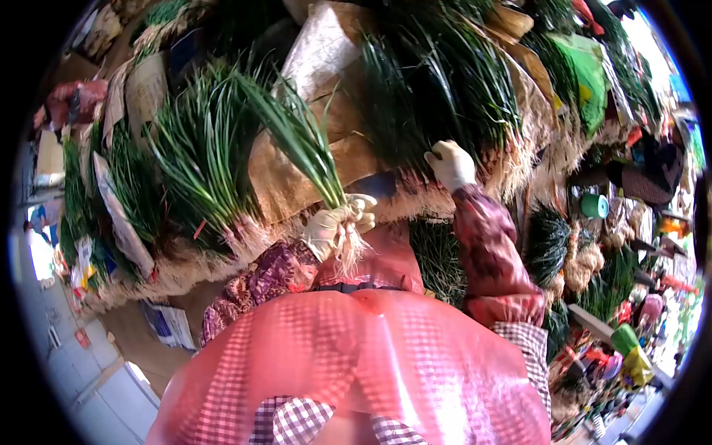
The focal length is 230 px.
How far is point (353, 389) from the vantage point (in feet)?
0.471

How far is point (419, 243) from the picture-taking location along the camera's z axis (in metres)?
1.140

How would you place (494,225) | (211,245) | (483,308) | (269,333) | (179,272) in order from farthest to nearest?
(179,272) → (211,245) → (494,225) → (483,308) → (269,333)

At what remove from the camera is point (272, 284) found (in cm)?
32.3

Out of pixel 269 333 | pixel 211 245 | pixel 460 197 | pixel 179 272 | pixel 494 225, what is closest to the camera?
pixel 269 333

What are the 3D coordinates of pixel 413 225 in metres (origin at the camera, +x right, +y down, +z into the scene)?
(0.246, 0.019, 1.118)

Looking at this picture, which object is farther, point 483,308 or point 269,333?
point 483,308

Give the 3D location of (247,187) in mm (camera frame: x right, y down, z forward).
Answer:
(-263, -77, 463)

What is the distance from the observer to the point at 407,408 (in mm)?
130

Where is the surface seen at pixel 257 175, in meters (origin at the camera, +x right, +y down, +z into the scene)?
(-0.241, -0.104, 0.466)

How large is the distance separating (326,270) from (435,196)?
30.6cm

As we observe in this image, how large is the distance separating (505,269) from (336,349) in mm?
271

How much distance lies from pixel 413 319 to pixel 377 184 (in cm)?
38.4

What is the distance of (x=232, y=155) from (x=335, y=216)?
0.289 meters

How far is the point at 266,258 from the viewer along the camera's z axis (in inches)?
13.45

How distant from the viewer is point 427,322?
0.729 feet

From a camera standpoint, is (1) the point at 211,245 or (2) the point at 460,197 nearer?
(2) the point at 460,197

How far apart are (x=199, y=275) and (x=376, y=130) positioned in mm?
890

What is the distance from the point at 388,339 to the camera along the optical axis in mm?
179

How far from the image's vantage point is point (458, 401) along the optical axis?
13.8cm

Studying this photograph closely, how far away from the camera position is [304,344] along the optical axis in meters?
0.191

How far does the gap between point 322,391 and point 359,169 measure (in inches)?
17.24
